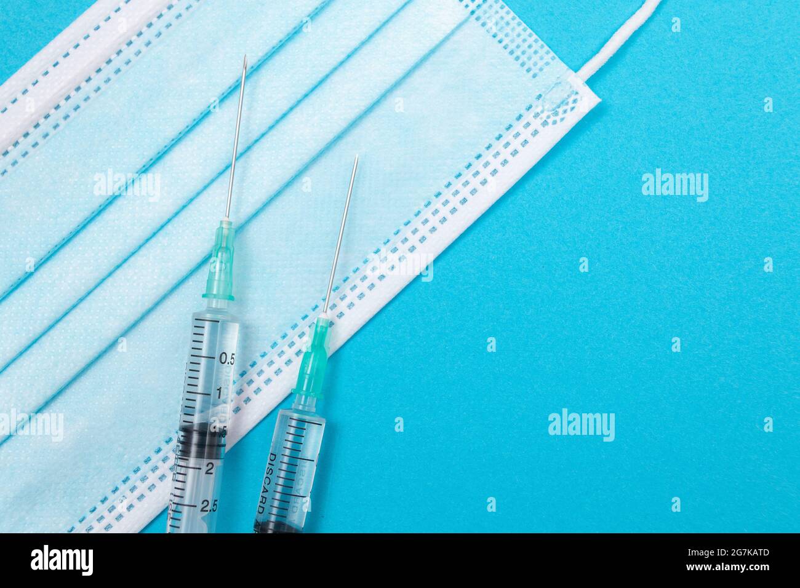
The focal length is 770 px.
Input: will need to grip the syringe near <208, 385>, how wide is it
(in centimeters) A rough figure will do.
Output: Maybe 1 centimeter.
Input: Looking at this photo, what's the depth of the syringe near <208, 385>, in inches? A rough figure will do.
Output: The syringe near <208, 385> sits about 7 inches away.
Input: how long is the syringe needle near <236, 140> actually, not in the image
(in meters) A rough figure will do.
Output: Probably 0.04 meters.
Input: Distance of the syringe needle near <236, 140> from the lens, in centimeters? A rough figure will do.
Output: It's 18 centimeters away.
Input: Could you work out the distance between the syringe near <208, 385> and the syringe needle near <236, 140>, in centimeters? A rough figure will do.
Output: They're about 6 centimeters apart.
